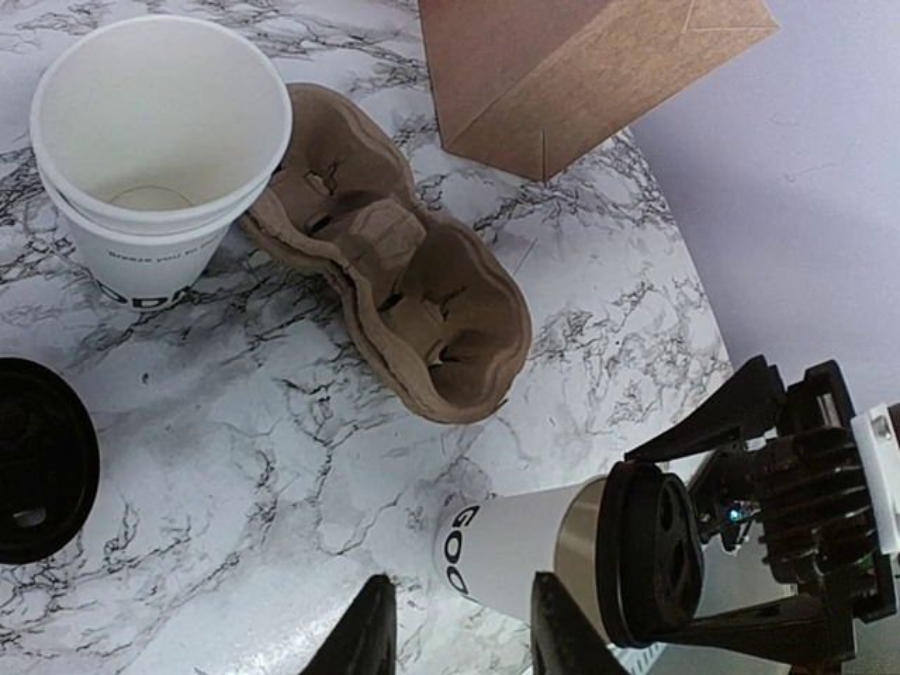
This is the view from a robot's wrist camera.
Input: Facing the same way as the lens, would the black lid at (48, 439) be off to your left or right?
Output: left
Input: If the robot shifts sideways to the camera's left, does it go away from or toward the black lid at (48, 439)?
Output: toward
